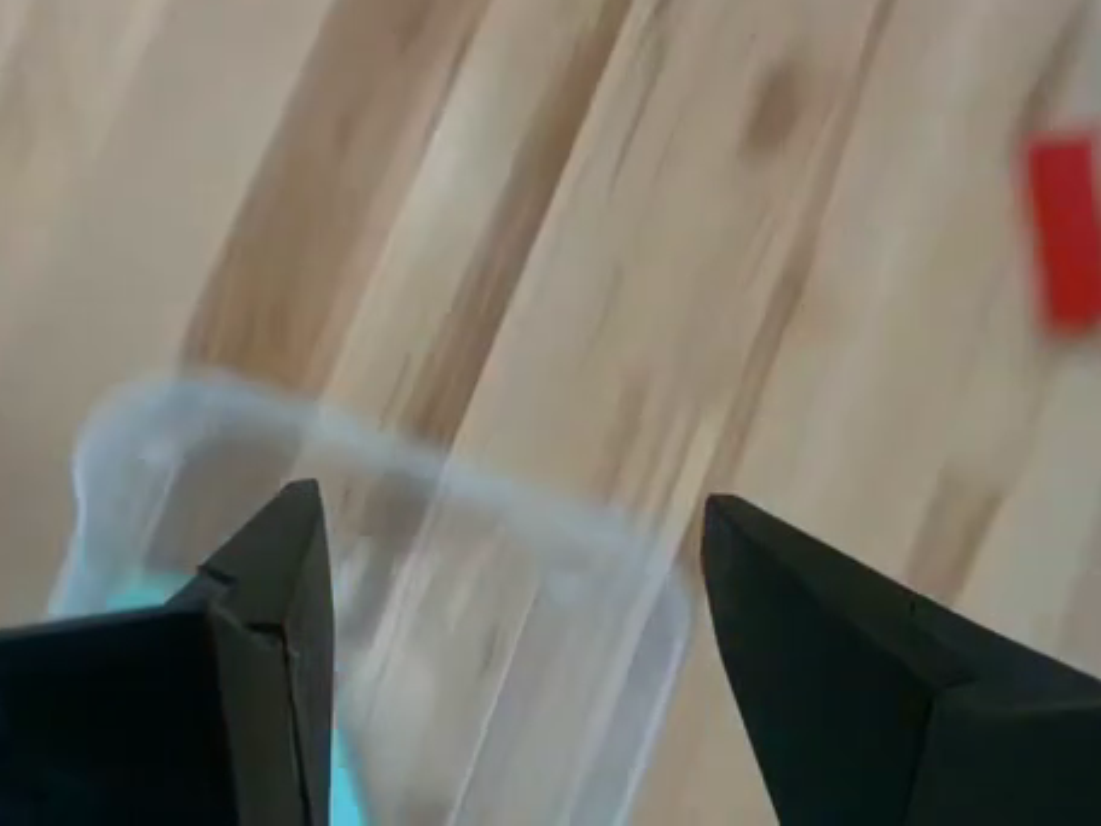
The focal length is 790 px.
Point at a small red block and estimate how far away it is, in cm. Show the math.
Position in the image: (1078, 281)
Edge pixels: (1062, 134), (1082, 331)
Apparent size = √((1082 - 1062)² + (331 - 134)²) = 198 px
Physical size ≈ 7.9 cm
Depth = focal length × physical size / apparent size = 790 × 7.9 / 198 = 31.5 cm
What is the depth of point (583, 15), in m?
0.259
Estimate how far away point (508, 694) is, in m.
0.254
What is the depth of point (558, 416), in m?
0.258
